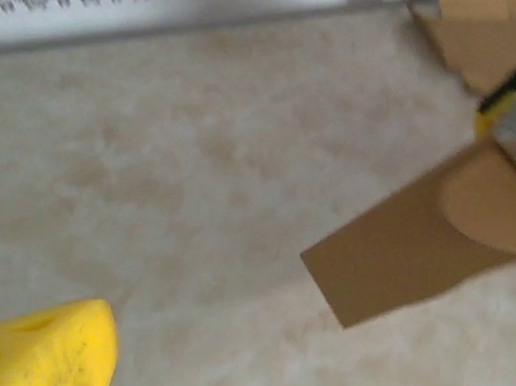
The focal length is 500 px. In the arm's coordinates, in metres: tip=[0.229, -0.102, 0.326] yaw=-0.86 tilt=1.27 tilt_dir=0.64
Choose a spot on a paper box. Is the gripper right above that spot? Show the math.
Paper box: at (416, 244)
Where the gripper would land: below the picture
Offset right in the picture: about 0.057 m
Offset up in the picture: about 0.091 m
Picture right, in the arm's axes = (cos(yaw), sin(yaw)) = (cos(-0.86), sin(-0.86)) = (0.652, -0.758)
Picture up, in the arm's axes = (-sin(yaw), cos(yaw)) = (0.758, 0.652)
Move = offset right * picture right + offset up * picture up = 0.057 * (0.652, -0.758) + 0.091 * (0.758, 0.652) = (0.106, 0.016) m
Target = tip + move = (0.229, -0.102) + (0.106, 0.016) = (0.335, -0.086) m
Distance to move = sqrt(0.106^2 + 0.016^2) = 0.107 m
Lined up (within 0.02 m)? 0.107 >= 0.02, so no
